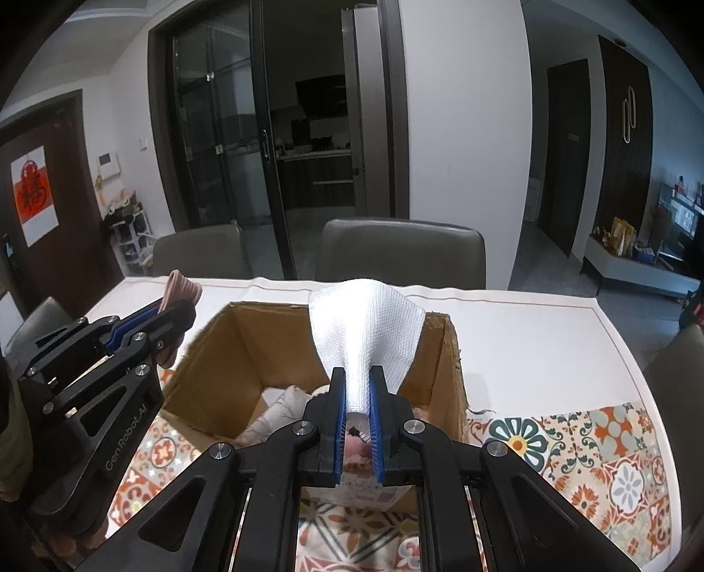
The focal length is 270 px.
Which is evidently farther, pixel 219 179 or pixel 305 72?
pixel 305 72

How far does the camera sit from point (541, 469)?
0.22 meters

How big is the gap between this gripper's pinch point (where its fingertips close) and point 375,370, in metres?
0.01

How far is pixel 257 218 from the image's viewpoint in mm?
1570

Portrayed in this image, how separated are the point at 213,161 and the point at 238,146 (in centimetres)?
22.3

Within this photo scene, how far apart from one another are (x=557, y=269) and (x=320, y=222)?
8.149 ft

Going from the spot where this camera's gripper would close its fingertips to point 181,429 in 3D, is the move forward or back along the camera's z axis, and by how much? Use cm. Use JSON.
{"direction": "forward", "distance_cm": 3.5}

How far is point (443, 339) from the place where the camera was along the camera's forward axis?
242mm

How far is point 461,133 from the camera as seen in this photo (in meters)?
0.96

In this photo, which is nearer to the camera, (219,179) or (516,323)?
(516,323)

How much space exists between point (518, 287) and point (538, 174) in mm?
1930

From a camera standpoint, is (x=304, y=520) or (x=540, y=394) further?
(x=540, y=394)

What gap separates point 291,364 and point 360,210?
55.20 inches

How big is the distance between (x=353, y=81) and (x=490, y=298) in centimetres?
134.1

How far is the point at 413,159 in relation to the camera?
43.12 inches

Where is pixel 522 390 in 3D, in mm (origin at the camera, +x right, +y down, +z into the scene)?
(235, 123, 318)

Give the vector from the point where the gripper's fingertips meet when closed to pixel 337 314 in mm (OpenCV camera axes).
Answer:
(-11, -30, 17)

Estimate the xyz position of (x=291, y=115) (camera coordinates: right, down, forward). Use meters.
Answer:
(-0.866, -2.494, 2.909)

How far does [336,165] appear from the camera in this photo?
2941mm

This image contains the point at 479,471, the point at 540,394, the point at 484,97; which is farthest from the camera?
the point at 484,97

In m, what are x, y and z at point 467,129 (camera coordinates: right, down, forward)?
(0.490, -0.771, 0.946)

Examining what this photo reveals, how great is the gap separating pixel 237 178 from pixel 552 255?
2804mm

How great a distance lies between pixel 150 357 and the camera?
4.05 inches

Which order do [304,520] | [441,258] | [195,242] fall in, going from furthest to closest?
[195,242], [441,258], [304,520]

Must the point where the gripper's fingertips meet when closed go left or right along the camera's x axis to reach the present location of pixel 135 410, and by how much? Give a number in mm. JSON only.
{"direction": "left", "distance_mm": 82}

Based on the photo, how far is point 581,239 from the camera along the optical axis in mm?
1831

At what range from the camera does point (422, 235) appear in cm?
54.5
